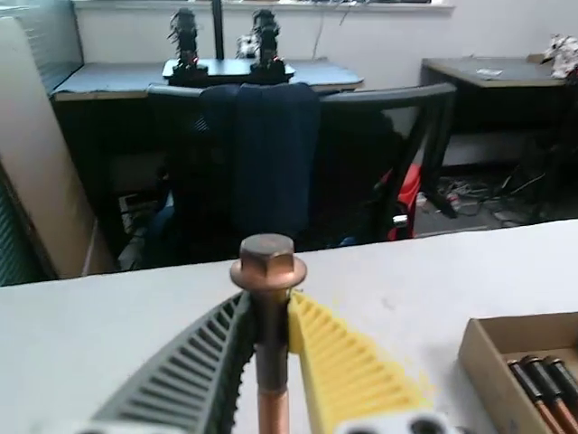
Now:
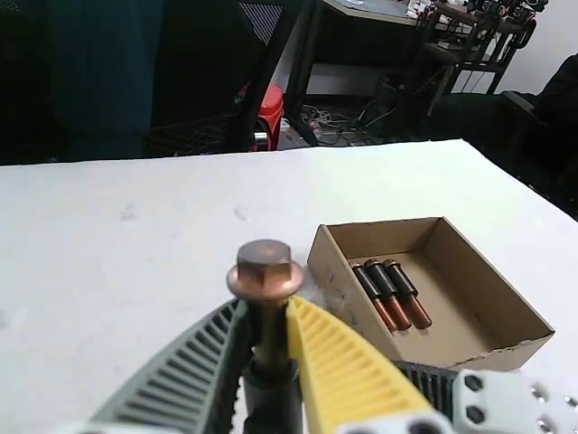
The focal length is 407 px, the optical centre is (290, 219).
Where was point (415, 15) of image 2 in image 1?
[563, 75]
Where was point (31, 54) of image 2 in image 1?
[219, 173]
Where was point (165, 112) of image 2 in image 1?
[315, 205]
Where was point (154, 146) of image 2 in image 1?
[305, 234]
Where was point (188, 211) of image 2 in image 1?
[340, 299]
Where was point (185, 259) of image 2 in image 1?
hidden
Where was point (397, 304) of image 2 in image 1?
[563, 408]
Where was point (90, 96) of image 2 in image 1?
[262, 202]
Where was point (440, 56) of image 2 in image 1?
out of view
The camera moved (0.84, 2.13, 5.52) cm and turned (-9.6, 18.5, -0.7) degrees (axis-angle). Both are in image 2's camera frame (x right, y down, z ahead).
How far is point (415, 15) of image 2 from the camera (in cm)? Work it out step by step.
In image 1: (563, 75)
Lens distortion: small
Corrected for the turn = (563, 75) rotated by (9.6, -18.5, 0.7) degrees = (415, 23)
Shift in y = 23 - 15 = 8 px, too small to triangulate
Estimated depth ~ 219.6 cm
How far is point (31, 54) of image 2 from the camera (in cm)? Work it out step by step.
In image 1: (219, 173)
Lens distortion: small
Corrected for the turn = (219, 173) rotated by (9.6, -18.5, 0.7) degrees = (65, 89)
Shift in y = 89 - 54 = 35 px
Pixels from centre = 89 - 219 = -130 px
Depth = (focal length * move down - pixels from centre * move ahead) / shift = (407 * 2.13 - (-130) * 5.52) / 35 = (866.91 - (-717.6)) / 35 = 1584.51 / 35 = 45.3 cm
